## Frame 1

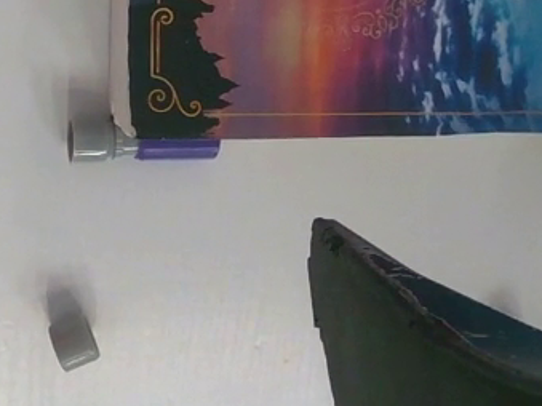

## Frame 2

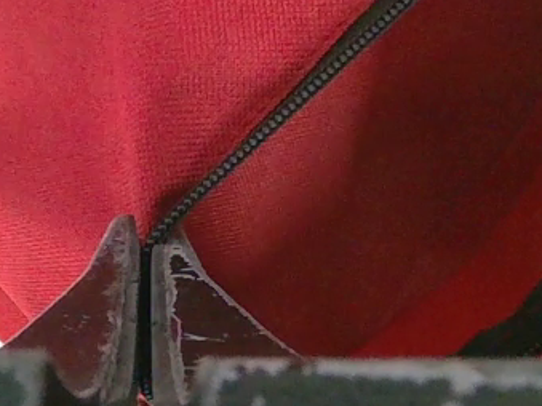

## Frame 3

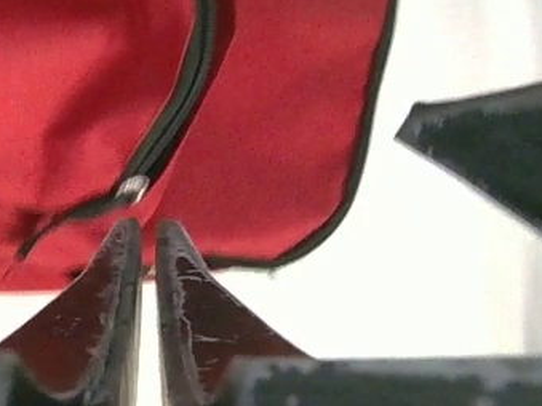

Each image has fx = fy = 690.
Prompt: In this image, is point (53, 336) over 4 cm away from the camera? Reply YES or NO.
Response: YES.

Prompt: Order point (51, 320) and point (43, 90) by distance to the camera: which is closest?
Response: point (51, 320)

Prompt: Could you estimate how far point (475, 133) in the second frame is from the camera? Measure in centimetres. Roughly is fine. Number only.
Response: 20

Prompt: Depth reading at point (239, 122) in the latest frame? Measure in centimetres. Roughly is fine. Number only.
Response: 35

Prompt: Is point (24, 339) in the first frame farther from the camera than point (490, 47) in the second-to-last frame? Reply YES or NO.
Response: YES.

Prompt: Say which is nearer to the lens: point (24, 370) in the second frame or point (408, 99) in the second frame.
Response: point (24, 370) in the second frame

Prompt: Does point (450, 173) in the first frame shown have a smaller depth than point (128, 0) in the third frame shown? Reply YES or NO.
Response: NO.

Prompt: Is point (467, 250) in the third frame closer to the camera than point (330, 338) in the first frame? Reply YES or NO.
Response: NO.

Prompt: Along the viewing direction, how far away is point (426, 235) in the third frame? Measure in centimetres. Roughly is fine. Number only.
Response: 52

